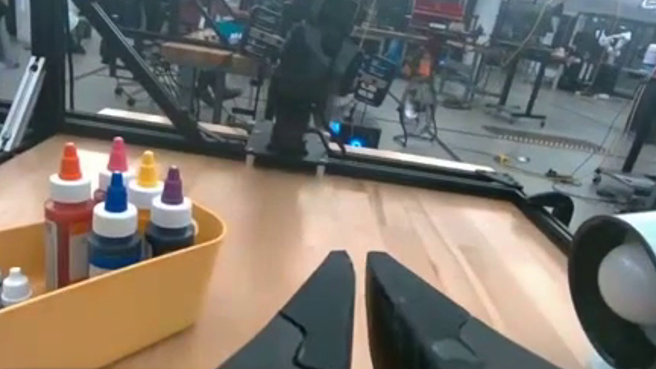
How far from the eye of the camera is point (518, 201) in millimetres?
773

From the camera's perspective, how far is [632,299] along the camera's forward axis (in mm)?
343

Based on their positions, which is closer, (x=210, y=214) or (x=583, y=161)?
(x=210, y=214)

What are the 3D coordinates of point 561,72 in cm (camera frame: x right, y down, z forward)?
(219.3, -105.6, 477.4)

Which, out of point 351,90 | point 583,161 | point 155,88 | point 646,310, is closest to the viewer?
point 646,310

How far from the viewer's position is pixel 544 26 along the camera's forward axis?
4.733 m

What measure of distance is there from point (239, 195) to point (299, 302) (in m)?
0.556

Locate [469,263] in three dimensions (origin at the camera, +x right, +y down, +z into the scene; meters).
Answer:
(0.158, 0.089, 0.555)

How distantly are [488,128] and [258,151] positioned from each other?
14.704 feet

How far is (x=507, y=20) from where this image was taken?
4.756m

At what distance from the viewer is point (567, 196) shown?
0.734 m

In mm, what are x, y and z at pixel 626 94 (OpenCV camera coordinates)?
(2646, -792, 4506)

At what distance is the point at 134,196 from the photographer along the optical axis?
1.118ft

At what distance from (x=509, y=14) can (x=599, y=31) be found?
0.809 metres

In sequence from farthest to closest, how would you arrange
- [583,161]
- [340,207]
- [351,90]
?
[583,161], [340,207], [351,90]

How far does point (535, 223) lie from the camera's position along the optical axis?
712 millimetres

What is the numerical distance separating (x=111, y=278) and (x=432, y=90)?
491.3 cm

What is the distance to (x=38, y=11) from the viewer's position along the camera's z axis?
26.17 inches

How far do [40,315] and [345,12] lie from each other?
46.0 cm

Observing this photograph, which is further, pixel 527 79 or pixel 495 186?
pixel 527 79

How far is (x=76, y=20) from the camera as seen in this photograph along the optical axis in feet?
2.261

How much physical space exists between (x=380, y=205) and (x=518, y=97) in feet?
15.278

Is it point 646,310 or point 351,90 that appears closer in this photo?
point 646,310
